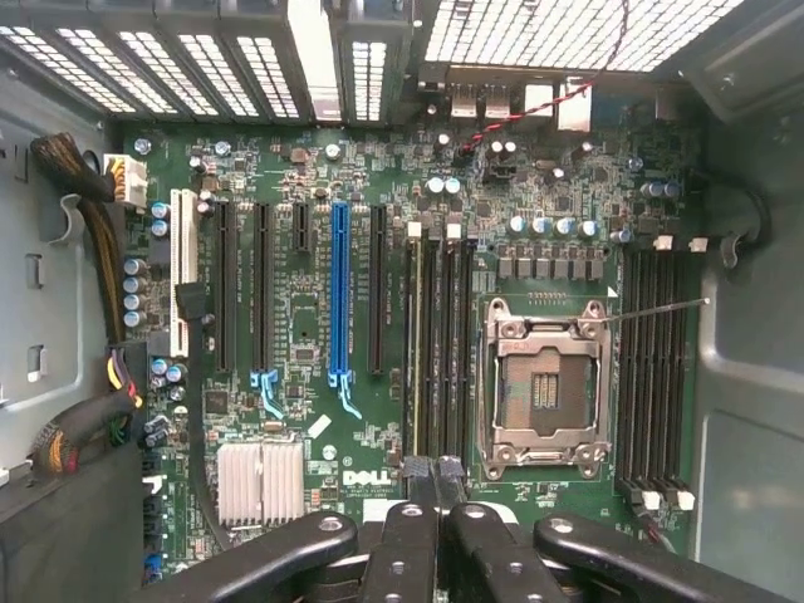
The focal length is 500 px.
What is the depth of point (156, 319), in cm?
26.4
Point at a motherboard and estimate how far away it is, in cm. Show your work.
Position in the image: (420, 289)
Opposite edges: (148, 349), (695, 336)
Size in the image = √((695 - 148)² + (349 - 336)²) = 547 px
True size ≈ 30.7 cm
Distance = focal length × true size / size in the image = 500 × 30.7 / 547 = 28.1 cm
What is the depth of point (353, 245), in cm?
27.0
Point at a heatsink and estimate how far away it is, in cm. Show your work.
Position in the image: (260, 476)
Opposite edges: (219, 485), (303, 482)
Size in the image = √((303 - 219)² + (485 - 482)²) = 84 px
True size ≈ 4.4 cm
Distance = focal length × true size / size in the image = 500 × 4.4 / 84 = 26.2 cm
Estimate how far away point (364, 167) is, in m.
0.269
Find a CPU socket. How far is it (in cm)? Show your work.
Position in the image: (545, 364)
Opposite edges: (543, 317), (543, 465)
Size in the image = 465 - 317 = 148 px
True size ≈ 8.3 cm
Distance = focal length × true size / size in the image = 500 × 8.3 / 148 = 28.0 cm
